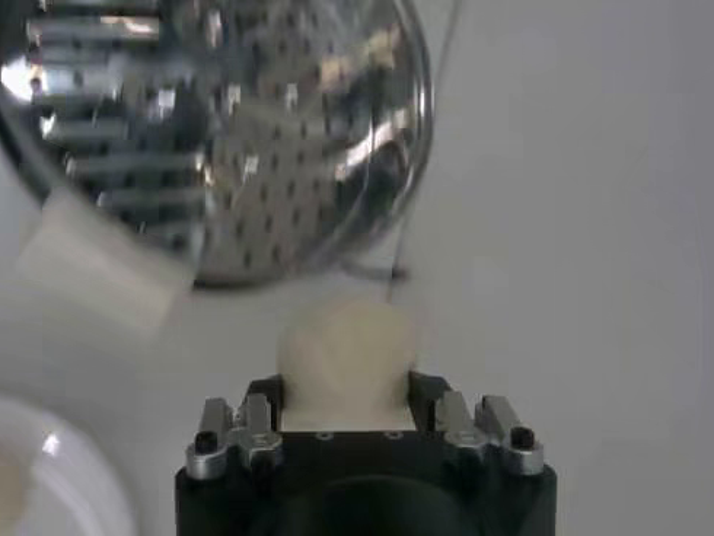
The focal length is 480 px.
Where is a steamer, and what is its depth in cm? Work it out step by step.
Pixel: (206, 133)
Edge pixels: (3, 143), (430, 143)
Apparent span = 430 - 3 = 427 px
True span ≈ 28.0 cm
Depth = focal length × true span / apparent span = 480 × 28.0 / 427 = 31.5 cm
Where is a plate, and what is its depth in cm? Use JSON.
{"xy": [75, 468], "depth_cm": 38.4}
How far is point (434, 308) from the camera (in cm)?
52.9
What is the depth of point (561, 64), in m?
0.590
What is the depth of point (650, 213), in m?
0.654
